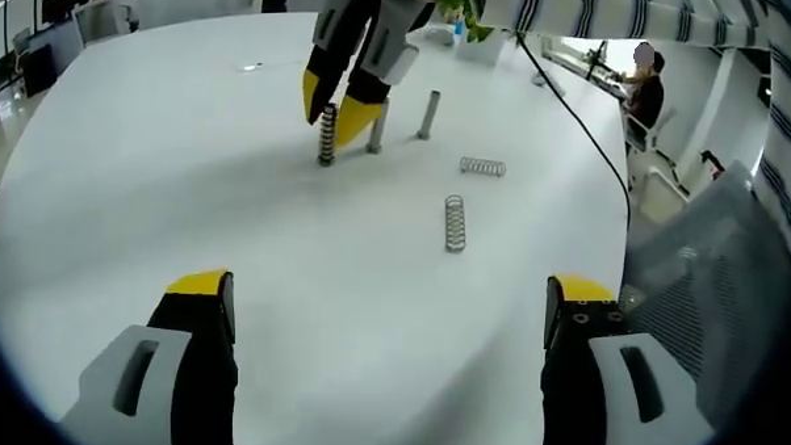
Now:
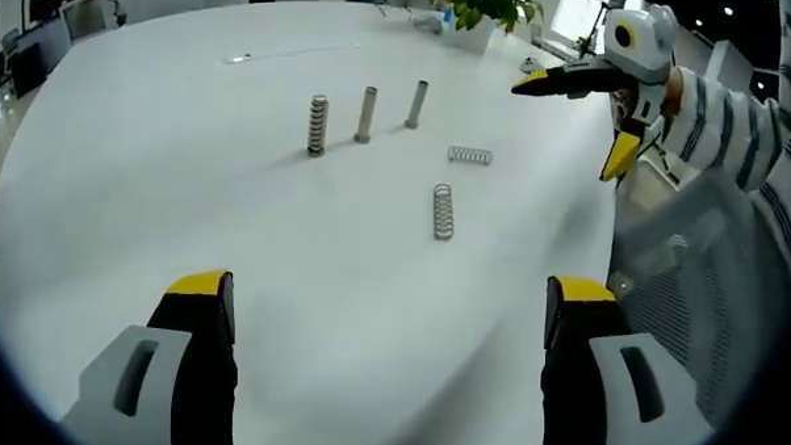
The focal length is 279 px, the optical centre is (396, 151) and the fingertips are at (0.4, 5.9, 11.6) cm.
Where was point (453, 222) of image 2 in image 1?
[465, 233]
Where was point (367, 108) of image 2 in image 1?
[379, 118]
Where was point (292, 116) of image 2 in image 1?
[302, 125]
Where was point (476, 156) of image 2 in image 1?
[488, 168]
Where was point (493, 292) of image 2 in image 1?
[503, 304]
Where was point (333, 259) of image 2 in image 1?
[341, 269]
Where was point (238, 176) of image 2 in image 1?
[246, 183]
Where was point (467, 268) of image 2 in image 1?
[477, 281]
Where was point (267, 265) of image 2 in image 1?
[273, 272]
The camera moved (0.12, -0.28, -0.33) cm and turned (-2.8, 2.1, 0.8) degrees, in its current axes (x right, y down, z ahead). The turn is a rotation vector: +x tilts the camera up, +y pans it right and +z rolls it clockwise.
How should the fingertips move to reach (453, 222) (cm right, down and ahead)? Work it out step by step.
Same point in image 1: (465, 233)
Lens distortion: small
Corrected for the turn = (465, 233) rotated by (2.8, -2.1, -0.8) degrees = (454, 217)
Disparity in y = 217 − 222 = -5 px, too small to triangulate
Depth ≈ 22.5 cm
Right of the camera ≈ 4.8 cm
Down from the camera ≈ 6.0 cm
Offset = (right, down, depth) − fingertips = (4.8, 6.0, 22.5) − (0.4, 5.9, 11.6) = (4.4, 0.1, 10.9) cm
Between the fingers? no
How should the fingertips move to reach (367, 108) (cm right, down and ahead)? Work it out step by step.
Same point in image 1: (379, 118)
Lens distortion: small
Corrected for the turn = (379, 118) rotated by (2.8, -2.1, -0.8) degrees = (368, 104)
Disparity in y = 104 − 108 = -4 px, too small to triangulate
Depth ≈ 26.4 cm
Right of the camera = (x − centre x) × depth ÷ focal length = (367 − 396) × 26.4 ÷ 279 = -2.7 cm
Down from the camera = (y − centre y) × depth ÷ focal length = (108 − 151) × 26.4 ÷ 279 = -4.1 cm
Offset = (right, down, depth) − fingertips = (-2.7, -4.1, 26.4) − (0.4, 5.9, 11.6) = (-3.1, -10.0, 14.8) cm
Between the fingers? no
